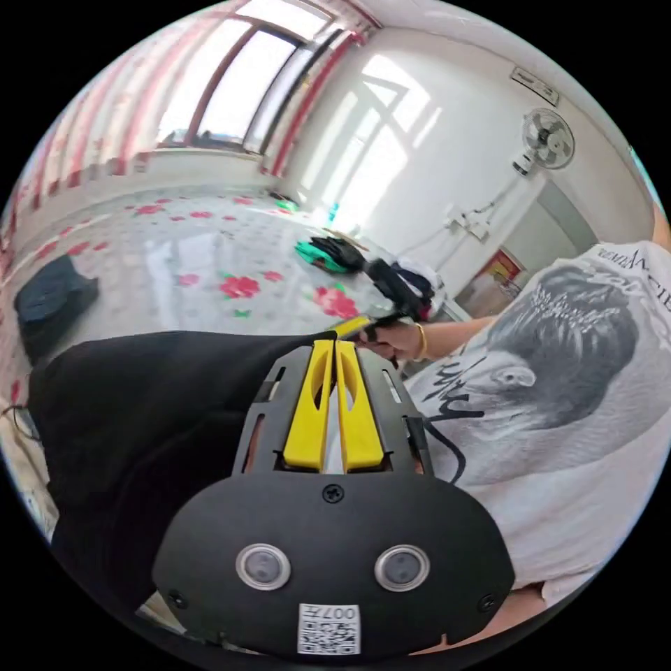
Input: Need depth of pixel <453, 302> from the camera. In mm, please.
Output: 1678 millimeters.
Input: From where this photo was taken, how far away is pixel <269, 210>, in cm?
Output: 153.1 centimeters.
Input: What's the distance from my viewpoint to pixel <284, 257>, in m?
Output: 1.004 meters.
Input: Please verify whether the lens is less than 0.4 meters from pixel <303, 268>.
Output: No.
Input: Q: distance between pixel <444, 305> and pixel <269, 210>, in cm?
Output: 186.4 centimeters.
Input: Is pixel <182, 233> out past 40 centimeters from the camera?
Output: Yes.
